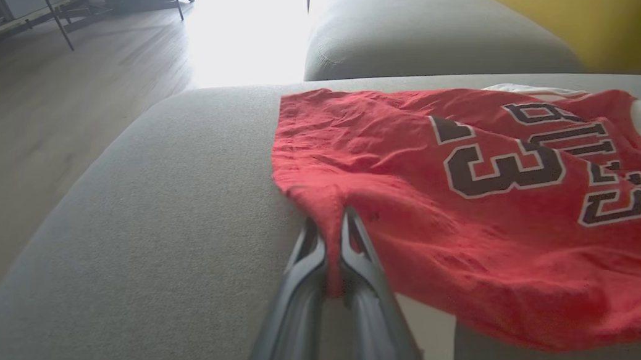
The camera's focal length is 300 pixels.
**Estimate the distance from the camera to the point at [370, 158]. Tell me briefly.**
Close to 0.242 m.

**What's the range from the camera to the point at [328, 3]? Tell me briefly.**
Depth: 0.828 m.

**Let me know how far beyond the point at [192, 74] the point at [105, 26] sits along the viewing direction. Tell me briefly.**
by 0.640 m

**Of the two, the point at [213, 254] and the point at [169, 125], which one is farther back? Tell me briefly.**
The point at [169, 125], it's more distant.

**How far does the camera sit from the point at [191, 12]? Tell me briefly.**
It's about 2.165 m away.

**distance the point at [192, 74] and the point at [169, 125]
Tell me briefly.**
The distance is about 1.171 m.

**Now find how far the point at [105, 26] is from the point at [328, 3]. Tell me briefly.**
I'd say 1.989 m.

